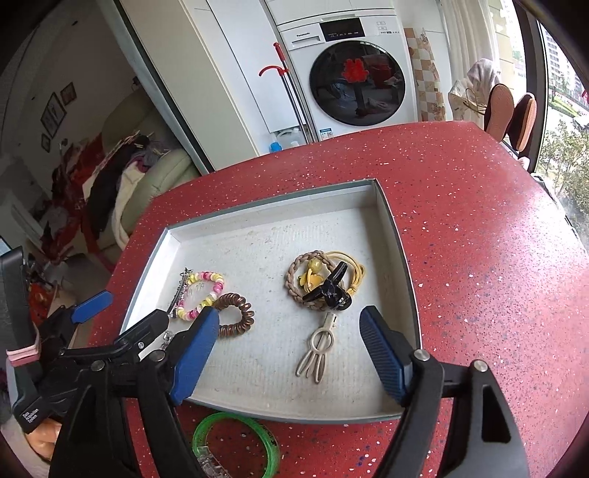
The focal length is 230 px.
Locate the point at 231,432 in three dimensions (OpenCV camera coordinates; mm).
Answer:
(-47, 150, 138)

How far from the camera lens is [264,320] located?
0.192 m

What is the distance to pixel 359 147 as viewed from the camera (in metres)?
0.325

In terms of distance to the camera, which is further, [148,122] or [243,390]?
[148,122]

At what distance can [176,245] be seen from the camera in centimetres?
31.2

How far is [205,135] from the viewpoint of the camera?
92.4cm

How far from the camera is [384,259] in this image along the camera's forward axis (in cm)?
19.0

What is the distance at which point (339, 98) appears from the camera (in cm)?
94.3

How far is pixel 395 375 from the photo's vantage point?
0.065 m

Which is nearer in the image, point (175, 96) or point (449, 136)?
point (449, 136)

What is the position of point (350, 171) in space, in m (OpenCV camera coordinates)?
(0.085, -0.110, 0.291)

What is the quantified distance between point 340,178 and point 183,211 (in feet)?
0.926

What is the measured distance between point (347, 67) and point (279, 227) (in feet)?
3.455

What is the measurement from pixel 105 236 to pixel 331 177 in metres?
1.210

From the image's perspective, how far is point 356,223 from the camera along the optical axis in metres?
0.228

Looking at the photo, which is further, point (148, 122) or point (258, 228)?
point (148, 122)

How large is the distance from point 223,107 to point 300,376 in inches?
39.74
